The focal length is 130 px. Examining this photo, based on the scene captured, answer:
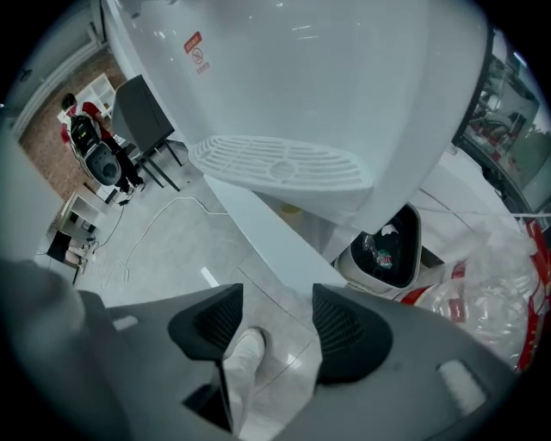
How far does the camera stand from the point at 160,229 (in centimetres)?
75.9

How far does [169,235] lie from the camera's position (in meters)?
0.711

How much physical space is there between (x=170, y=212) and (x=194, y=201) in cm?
23.9

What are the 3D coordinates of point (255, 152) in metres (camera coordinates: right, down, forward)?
(-0.018, -0.067, 0.118)

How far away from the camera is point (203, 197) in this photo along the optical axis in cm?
81.2

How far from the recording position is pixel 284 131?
0.107 m

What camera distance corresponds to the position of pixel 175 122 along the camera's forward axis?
0.132 meters

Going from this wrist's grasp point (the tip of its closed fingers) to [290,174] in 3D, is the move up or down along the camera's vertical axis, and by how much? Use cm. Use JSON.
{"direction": "up", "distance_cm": 8.9}

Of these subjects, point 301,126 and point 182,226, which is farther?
point 182,226

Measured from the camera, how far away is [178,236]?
689mm

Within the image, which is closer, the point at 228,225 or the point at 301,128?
the point at 301,128

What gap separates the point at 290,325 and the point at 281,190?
48.3cm

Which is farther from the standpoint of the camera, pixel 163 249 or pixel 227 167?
pixel 163 249

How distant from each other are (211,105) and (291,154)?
122 millimetres

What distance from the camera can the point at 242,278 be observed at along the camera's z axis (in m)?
0.502

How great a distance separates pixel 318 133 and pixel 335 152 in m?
0.021

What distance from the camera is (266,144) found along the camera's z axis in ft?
0.391

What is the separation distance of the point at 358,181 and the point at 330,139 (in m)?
0.041

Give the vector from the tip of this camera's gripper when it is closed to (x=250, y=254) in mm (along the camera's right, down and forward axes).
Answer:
(-97, 96, 444)

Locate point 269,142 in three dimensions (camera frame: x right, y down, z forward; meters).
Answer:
(-0.004, -0.078, 0.119)

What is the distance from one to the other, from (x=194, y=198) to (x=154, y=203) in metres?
0.560

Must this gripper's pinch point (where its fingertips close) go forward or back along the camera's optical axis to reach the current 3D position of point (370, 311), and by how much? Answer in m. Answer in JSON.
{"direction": "back", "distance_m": 0.059}

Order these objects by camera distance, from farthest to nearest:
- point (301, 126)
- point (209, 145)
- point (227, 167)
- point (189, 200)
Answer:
point (189, 200), point (209, 145), point (227, 167), point (301, 126)

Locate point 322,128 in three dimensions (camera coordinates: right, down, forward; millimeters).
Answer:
(38, -72, 86)

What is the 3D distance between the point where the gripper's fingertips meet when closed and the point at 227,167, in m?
0.112

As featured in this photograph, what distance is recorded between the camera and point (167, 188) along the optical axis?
102.0cm

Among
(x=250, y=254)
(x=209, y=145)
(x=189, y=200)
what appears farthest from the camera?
(x=189, y=200)
